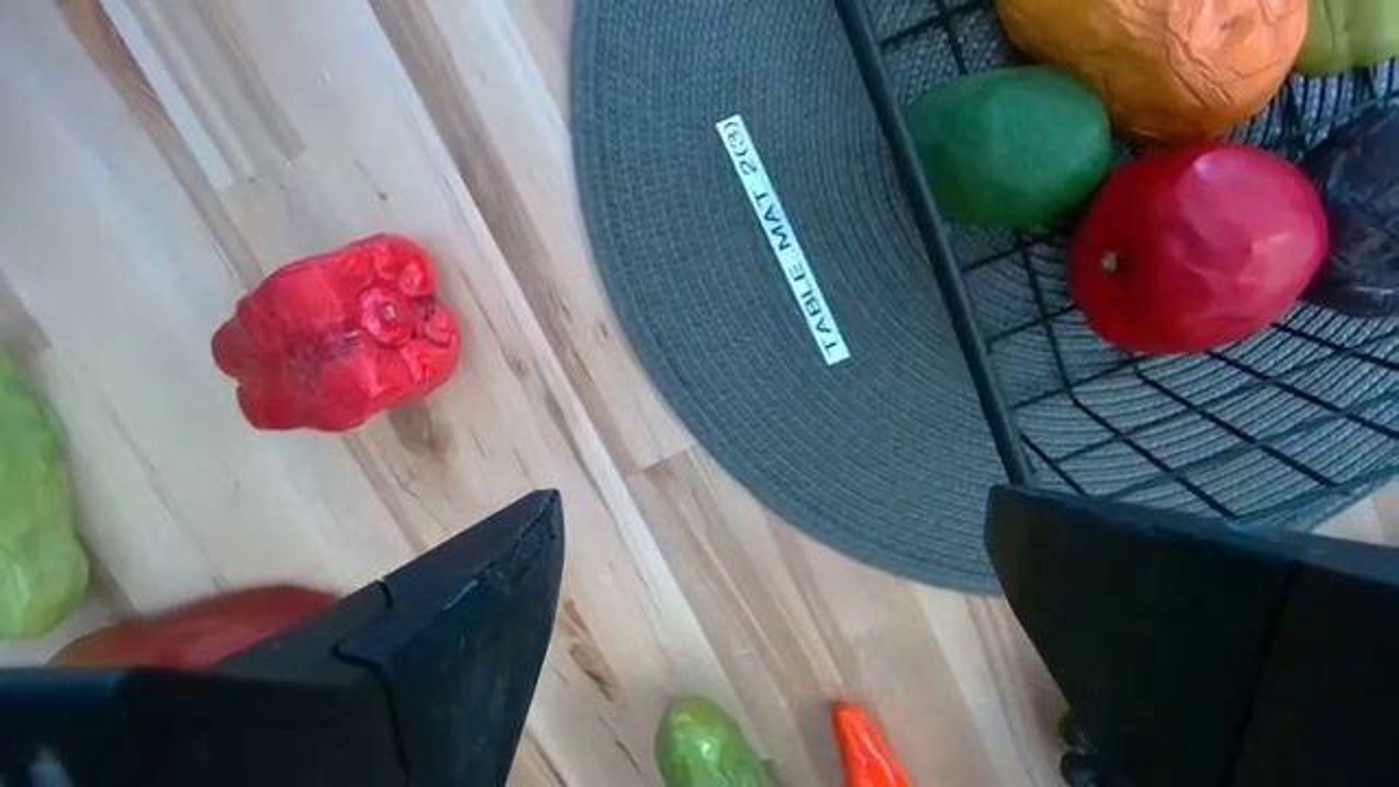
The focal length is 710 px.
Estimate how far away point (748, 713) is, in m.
0.312
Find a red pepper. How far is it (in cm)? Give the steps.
Pixel: (337, 342)
Opposite edges: (240, 382), (433, 295)
Size in pixels = sqrt((433 - 240)^2 + (382 - 295)^2) = 212 px
True size: about 6.9 cm
Depth = focal length * true size / size in pixels = 710 * 6.9 / 212 = 23.1 cm
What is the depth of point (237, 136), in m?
0.262
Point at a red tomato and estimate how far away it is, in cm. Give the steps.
Pixel: (1196, 252)
Opposite edges: (1197, 145), (1197, 350)
Size in pixels = 350 - 145 = 205 px
True size: about 6.0 cm
Depth = focal length * true size / size in pixels = 710 * 6.0 / 205 = 20.8 cm
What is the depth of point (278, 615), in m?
0.284
